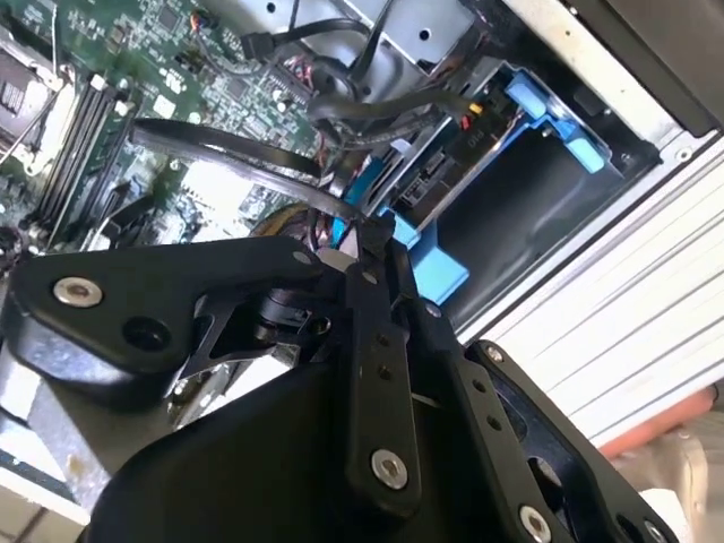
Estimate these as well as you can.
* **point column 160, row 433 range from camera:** 6.7 cm.
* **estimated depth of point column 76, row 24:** 30.0 cm.
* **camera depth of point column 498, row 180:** 29.2 cm.
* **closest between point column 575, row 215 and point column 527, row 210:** Point column 575, row 215.
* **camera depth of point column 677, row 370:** 39.7 cm.
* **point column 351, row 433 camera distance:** 6.7 cm.
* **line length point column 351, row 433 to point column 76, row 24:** 35.7 cm.
